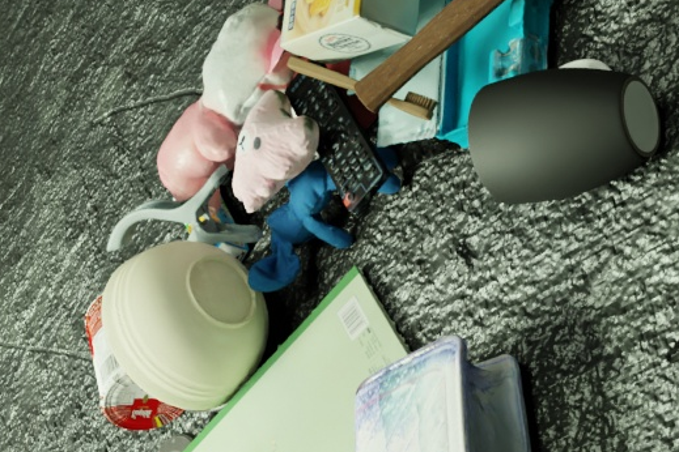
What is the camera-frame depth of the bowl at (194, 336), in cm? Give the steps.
Edges: (186, 241), (186, 410)
Actual size across the line of sight: about 14.4 cm
Apparent size = 410 - 241 = 169 px
Focal length: about 1200 px
Depth = focal length * actual size / apparent size = 1200 * 14.4 / 169 = 102.2 cm
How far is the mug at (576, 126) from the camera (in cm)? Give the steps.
Edges: (467, 135), (660, 135)
Actual size across the line of sight: about 12.4 cm
Apparent size = 660 - 467 = 193 px
Depth = focal length * actual size / apparent size = 1200 * 12.4 / 193 = 77.1 cm
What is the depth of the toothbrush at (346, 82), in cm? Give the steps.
Edges: (287, 62), (434, 111)
Actual size across the line of sight: about 12.1 cm
Apparent size = sqrt((434 - 287)^2 + (111 - 62)^2) = 155 px
Depth = focal length * actual size / apparent size = 1200 * 12.1 / 155 = 93.7 cm
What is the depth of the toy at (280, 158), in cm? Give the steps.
Edges: (234, 196), (311, 120)
Actual size across the line of sight: about 8.8 cm
Apparent size = sqrt((311 - 234)^2 + (196 - 120)^2) = 108 px
Depth = focal length * actual size / apparent size = 1200 * 8.8 / 108 = 97.8 cm
